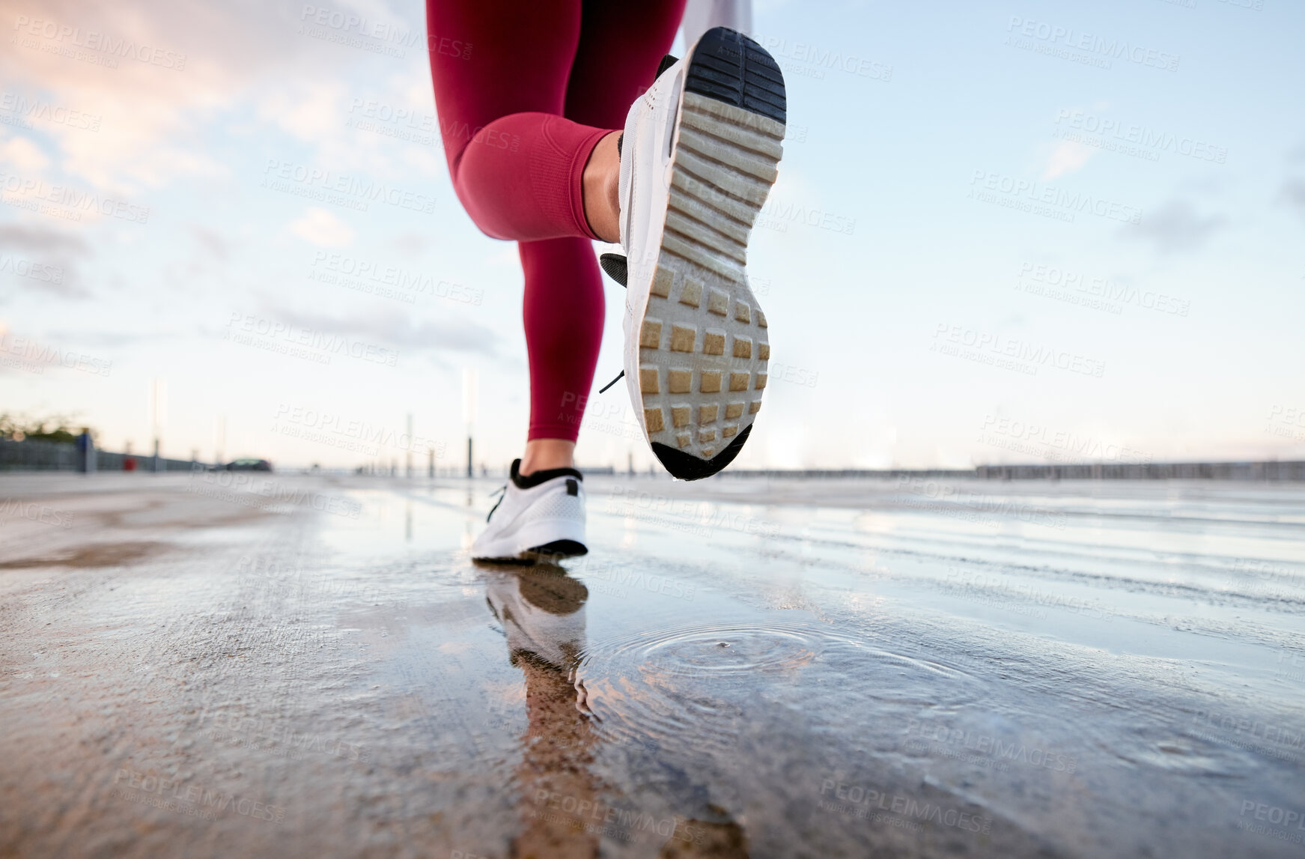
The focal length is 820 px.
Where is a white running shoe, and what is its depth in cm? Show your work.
Location: (697, 247)
Edge pixels: (685, 478), (716, 28)
Apparent size = sqrt((716 - 685)^2 + (478 - 28)^2) = 451 px
Real size: about 26.0 cm
Distance from the camera = focal length * real size / apparent size = 820 * 26.0 / 451 = 47.3 cm
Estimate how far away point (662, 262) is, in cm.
45.6
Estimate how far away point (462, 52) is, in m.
0.664
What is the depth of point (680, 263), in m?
0.462
